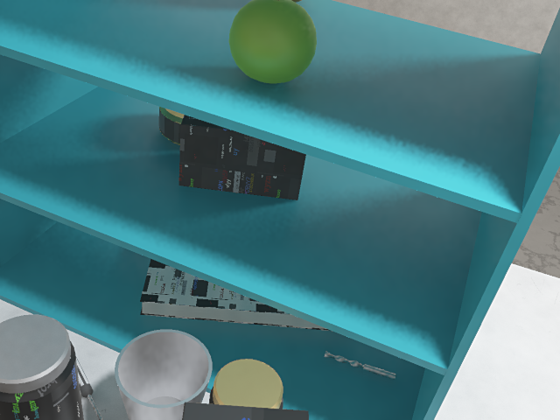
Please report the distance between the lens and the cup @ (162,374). 56.4 centimeters
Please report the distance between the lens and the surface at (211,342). 63.4 centimeters
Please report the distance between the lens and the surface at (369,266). 53.5 centimeters
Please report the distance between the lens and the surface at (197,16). 55.9 centimeters
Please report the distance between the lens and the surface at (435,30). 61.7 centimeters
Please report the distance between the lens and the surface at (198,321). 65.6 centimeters
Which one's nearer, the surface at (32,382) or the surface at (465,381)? the surface at (32,382)
